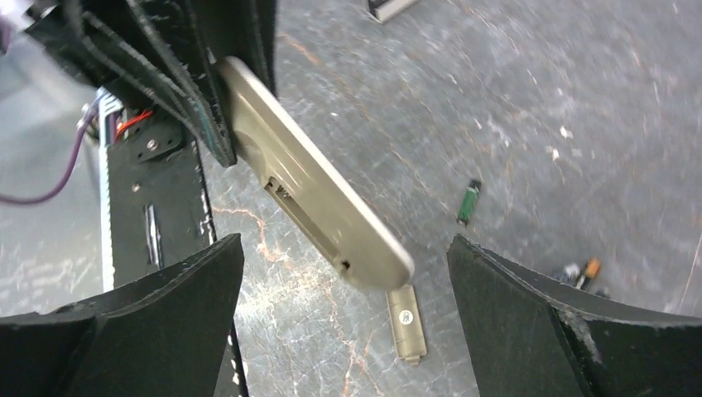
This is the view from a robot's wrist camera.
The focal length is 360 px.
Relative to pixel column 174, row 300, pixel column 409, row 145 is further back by 268 millimeters.
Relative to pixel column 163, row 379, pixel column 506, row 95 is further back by 271 millimeters.
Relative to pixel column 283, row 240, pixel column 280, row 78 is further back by 82 millimeters.
